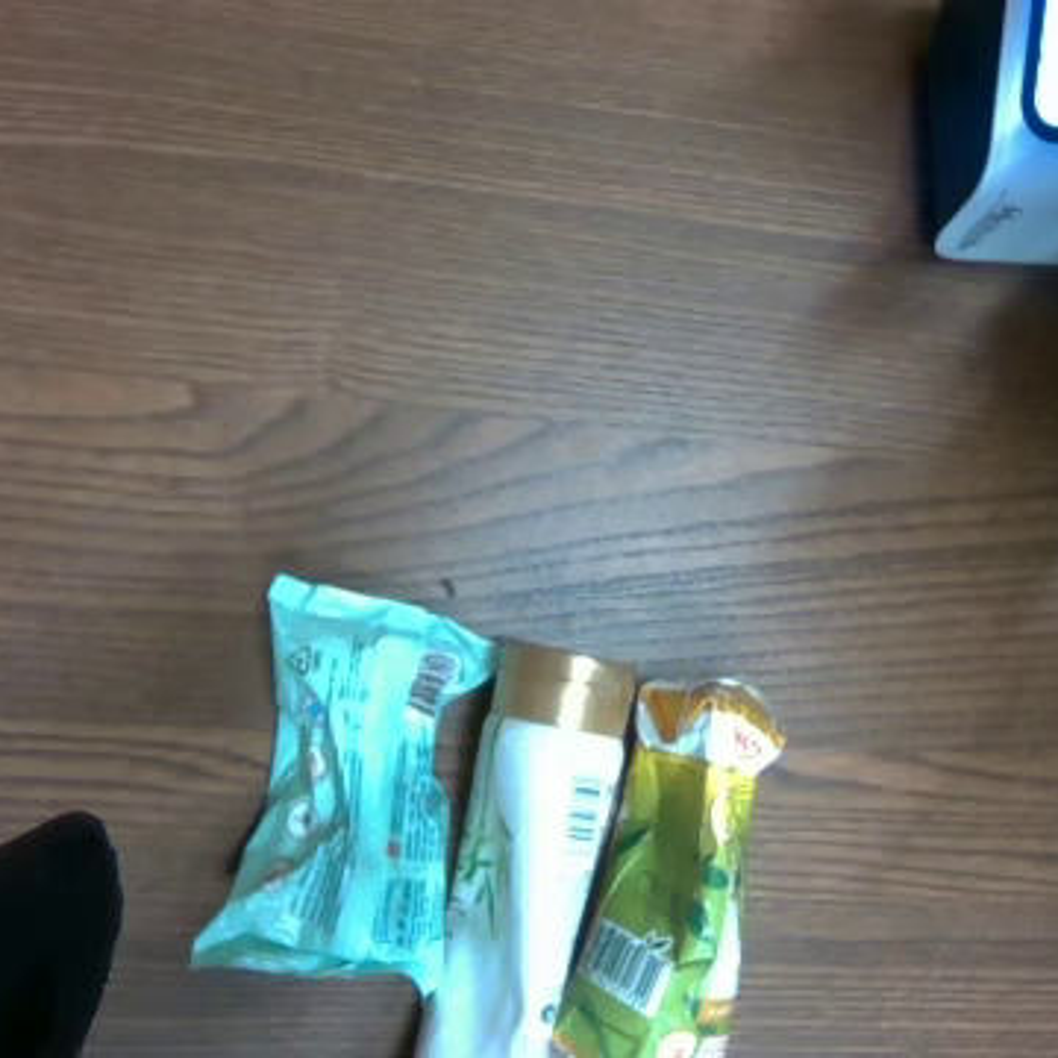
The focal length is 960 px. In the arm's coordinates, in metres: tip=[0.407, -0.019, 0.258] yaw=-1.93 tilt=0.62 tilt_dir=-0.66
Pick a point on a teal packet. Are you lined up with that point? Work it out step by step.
Teal packet: pixel (336, 906)
Going straight down, the gripper lands at: (454, 719)
Offset right in the image ≈ -0.038 m
Offset up in the image ≈ -0.058 m
Image right, in the arm's axes = (cos(yaw), sin(yaw)) = (cos(-1.93), sin(-1.93)) = (-0.352, -0.936)
Image up, in the arm's axes = (-sin(yaw), cos(yaw)) = (0.936, -0.352)
Move = offset right × image right + offset up × image up = -0.038 × (-0.352, -0.936) + (-0.058) × (0.936, -0.352) = (-0.041, 0.056) m
Goal = tip + move = (0.407, -0.019) + (-0.041, 0.056) = (0.366, 0.037) m
Length of the move = √((-0.041)² + 0.056²) = 0.069 m
Lined up (within 0.02 m)? 0.069 ≥ 0.02, so no
